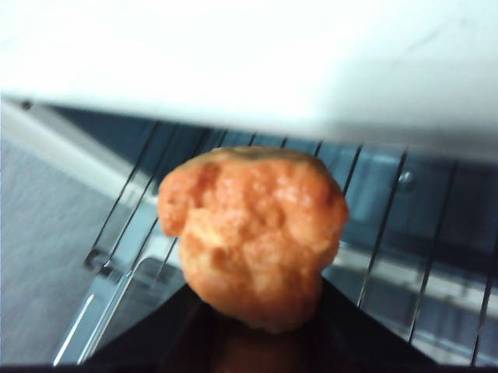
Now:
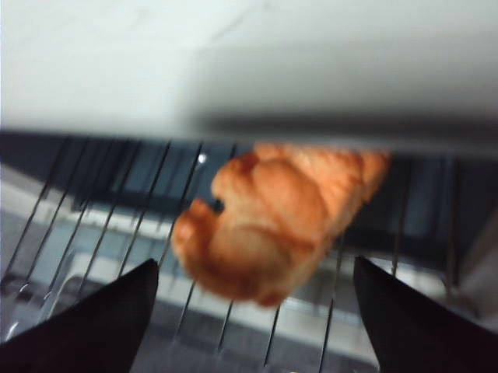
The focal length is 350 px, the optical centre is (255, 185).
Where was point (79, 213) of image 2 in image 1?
hidden
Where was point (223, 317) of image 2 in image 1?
hidden
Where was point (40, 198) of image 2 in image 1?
[128, 181]
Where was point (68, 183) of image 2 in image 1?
[154, 169]
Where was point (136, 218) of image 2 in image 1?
hidden
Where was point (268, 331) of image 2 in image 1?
hidden
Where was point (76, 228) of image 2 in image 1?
hidden
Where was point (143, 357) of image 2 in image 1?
hidden
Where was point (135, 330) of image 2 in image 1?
on the gripper
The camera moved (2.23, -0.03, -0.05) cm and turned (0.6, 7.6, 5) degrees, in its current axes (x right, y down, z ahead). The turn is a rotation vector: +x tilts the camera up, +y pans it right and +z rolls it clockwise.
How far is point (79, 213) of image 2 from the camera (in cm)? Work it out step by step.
Same point in image 1: hidden, so can't triangulate
Depth by eye ≈ 25.7 cm
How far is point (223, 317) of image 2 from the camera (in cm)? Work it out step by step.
Same point in image 1: hidden, so can't triangulate
Depth by eye ≈ 23.6 cm
